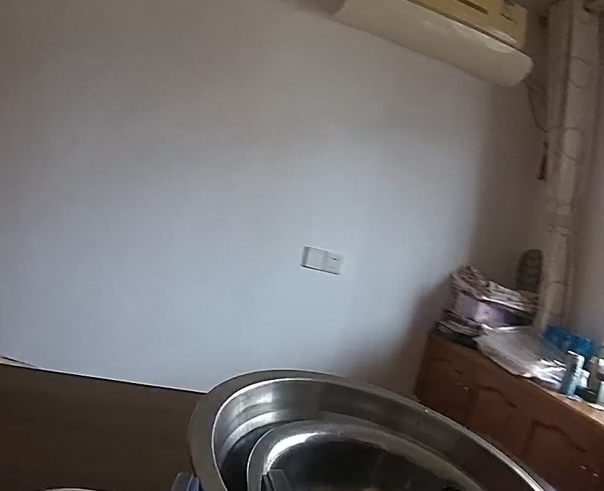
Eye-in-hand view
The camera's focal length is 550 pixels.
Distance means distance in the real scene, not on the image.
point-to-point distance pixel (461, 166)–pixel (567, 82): 0.61 m
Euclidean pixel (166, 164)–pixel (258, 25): 0.66 m
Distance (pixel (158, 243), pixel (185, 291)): 0.21 m
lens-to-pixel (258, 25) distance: 2.00 m
